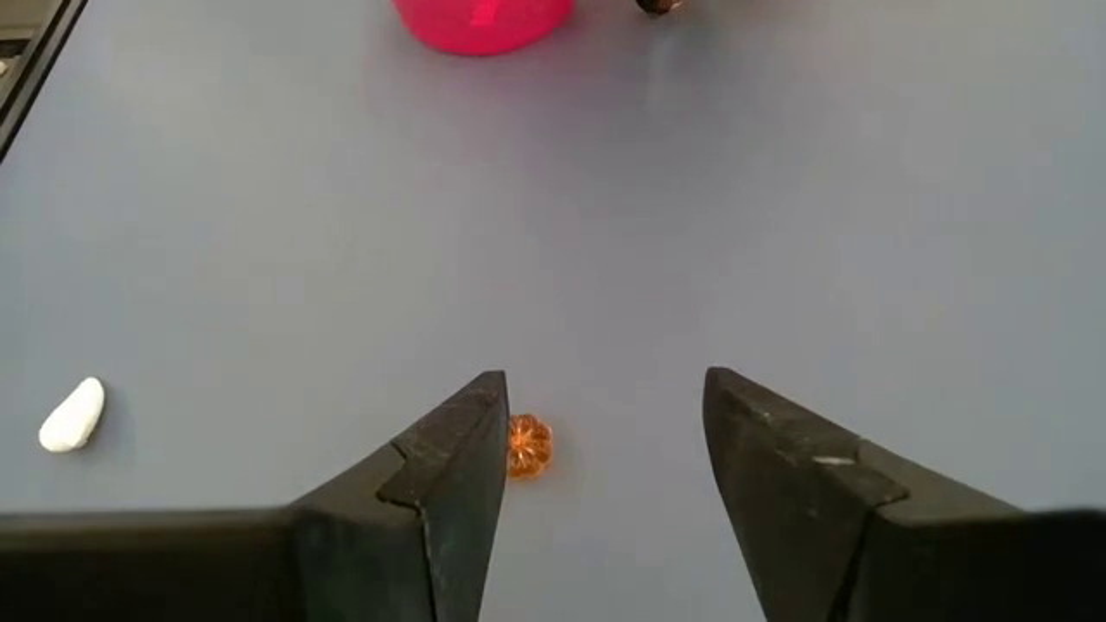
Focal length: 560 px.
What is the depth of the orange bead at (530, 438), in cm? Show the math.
Physical size: about 2.2 cm
Edges: (530, 415), (530, 477)
Apparent size = 477 - 415 = 62 px
Depth = focal length * physical size / apparent size = 560 * 2.2 / 62 = 19.9 cm
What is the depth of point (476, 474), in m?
0.081
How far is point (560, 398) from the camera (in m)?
0.214
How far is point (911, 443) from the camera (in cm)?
19.7
